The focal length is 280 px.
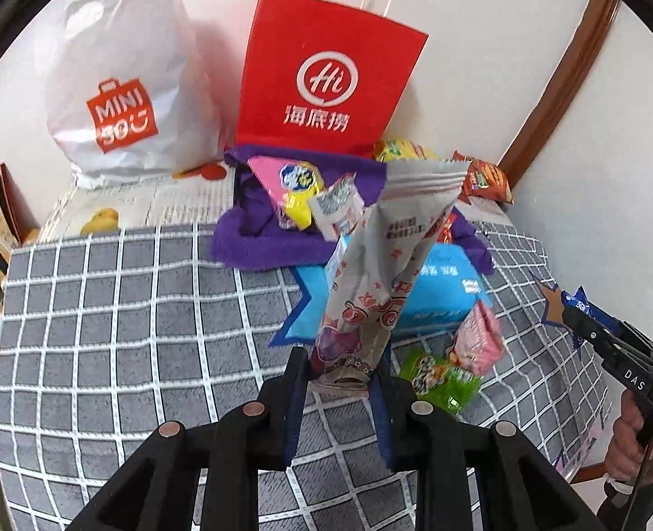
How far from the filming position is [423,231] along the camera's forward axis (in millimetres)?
69

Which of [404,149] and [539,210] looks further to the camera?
[539,210]

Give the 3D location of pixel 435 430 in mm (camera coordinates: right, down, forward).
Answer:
(28, 43, 60)

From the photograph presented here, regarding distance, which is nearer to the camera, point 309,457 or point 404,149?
point 309,457

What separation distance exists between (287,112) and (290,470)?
41.4cm

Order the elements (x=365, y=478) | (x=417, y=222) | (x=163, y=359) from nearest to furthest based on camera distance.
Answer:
(x=417, y=222) < (x=365, y=478) < (x=163, y=359)

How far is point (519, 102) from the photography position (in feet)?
1.60

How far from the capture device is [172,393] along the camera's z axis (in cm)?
17.7

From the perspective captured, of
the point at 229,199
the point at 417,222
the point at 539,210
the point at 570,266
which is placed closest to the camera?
the point at 417,222

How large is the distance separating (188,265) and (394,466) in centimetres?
25.3

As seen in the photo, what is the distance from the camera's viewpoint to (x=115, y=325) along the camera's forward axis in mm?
194

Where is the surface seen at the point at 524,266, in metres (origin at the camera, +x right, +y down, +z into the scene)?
(0.370, -0.005, 0.433)

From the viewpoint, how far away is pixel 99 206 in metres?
0.28

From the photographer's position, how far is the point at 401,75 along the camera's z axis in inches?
12.87

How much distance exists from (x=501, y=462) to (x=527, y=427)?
300 millimetres

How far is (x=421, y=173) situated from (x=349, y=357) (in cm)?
6.8

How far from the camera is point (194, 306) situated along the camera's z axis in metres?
0.23

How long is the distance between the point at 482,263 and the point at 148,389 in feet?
1.41

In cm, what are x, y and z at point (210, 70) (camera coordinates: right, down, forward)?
(-18.6, -31.4, 34.0)

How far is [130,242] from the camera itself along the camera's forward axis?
0.793 feet

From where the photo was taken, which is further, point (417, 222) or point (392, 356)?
point (392, 356)

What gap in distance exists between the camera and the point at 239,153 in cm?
34.9

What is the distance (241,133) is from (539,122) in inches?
27.85
